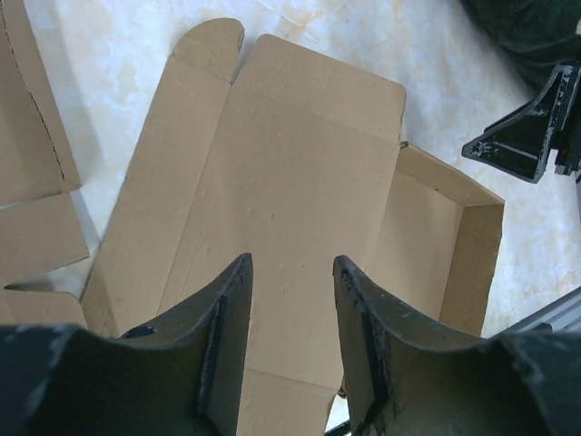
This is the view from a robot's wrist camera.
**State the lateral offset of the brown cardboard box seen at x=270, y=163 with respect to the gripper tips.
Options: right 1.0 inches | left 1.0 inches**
left 1.0 inches

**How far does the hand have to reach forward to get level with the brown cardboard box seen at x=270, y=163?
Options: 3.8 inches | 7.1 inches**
7.1 inches

